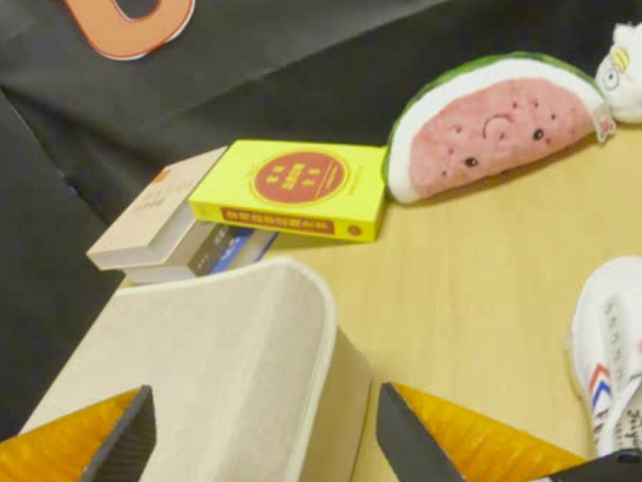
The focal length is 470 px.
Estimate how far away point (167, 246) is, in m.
0.64
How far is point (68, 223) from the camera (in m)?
1.06
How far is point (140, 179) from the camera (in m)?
1.08
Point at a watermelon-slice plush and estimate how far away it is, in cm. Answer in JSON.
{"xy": [494, 127], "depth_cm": 50.7}
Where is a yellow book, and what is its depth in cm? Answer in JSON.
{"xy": [295, 189], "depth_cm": 63.6}
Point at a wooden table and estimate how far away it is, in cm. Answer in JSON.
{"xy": [480, 292], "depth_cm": 41.4}
